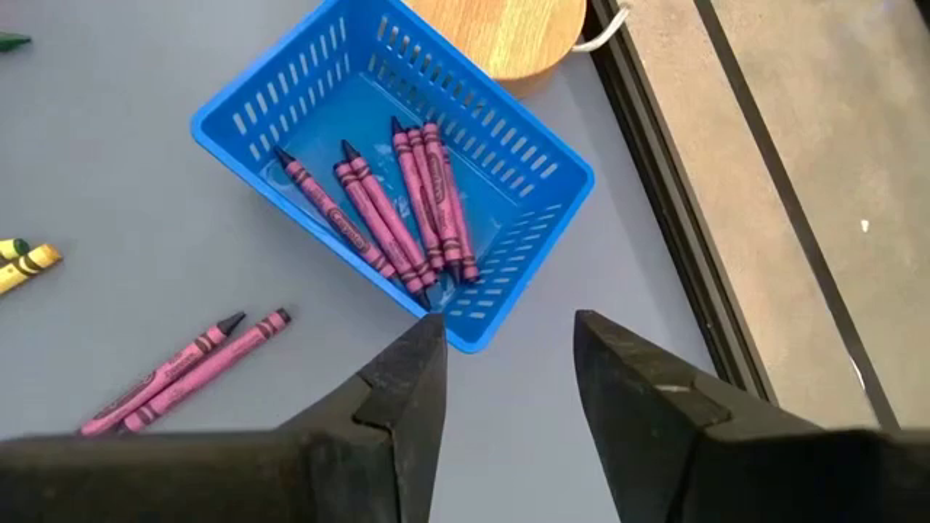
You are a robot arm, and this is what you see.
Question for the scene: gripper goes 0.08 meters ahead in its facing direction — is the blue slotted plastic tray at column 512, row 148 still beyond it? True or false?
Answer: True.
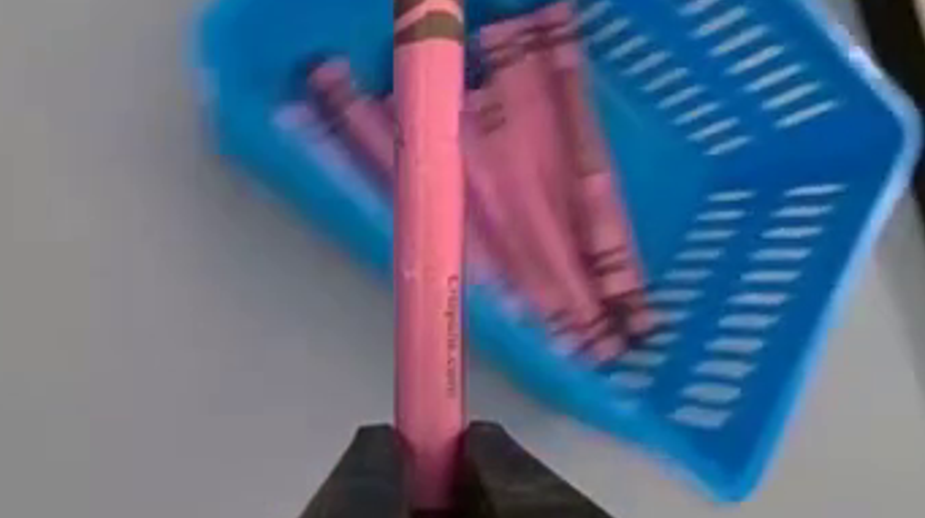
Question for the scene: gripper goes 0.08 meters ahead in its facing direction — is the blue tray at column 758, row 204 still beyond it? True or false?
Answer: True.
